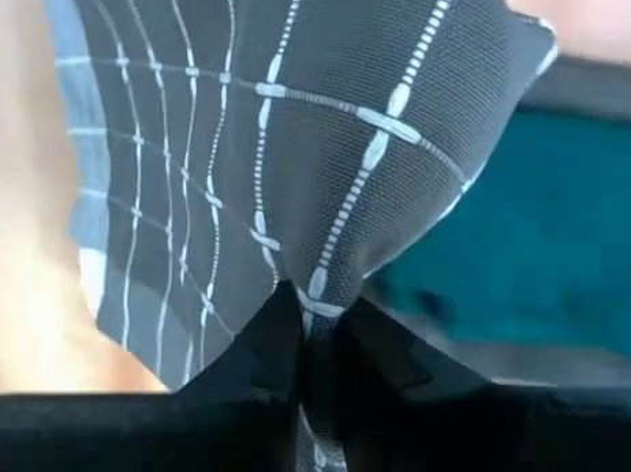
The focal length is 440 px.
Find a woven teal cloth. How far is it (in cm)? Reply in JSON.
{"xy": [563, 261], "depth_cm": 27.0}
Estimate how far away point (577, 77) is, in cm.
23.3
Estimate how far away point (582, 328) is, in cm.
28.5
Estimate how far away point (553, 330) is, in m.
0.285
